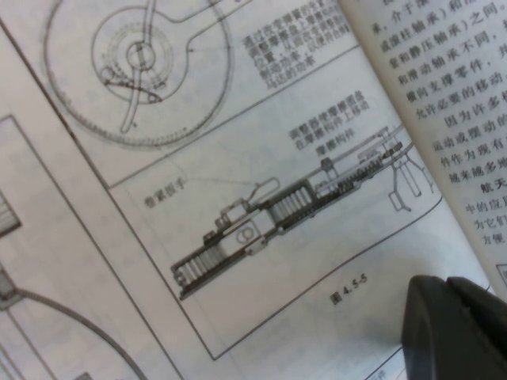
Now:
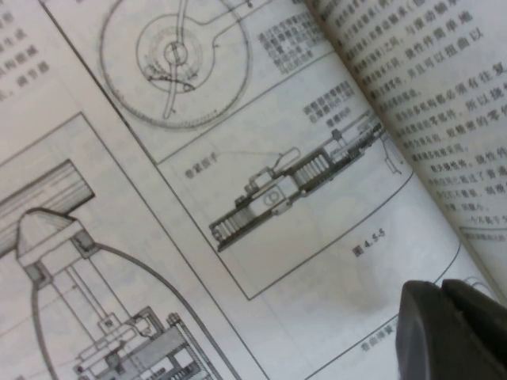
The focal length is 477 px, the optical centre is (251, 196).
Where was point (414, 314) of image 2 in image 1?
on the gripper
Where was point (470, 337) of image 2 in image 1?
on the gripper
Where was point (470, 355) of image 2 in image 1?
on the gripper
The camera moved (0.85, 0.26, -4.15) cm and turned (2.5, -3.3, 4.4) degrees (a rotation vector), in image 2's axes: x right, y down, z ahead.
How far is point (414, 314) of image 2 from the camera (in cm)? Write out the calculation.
In image 1: it moves with the camera, so can't triangulate
Estimated depth ~ 9.4 cm
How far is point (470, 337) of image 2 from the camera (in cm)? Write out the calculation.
In image 1: it moves with the camera, so can't triangulate
Estimated depth ~ 8.4 cm
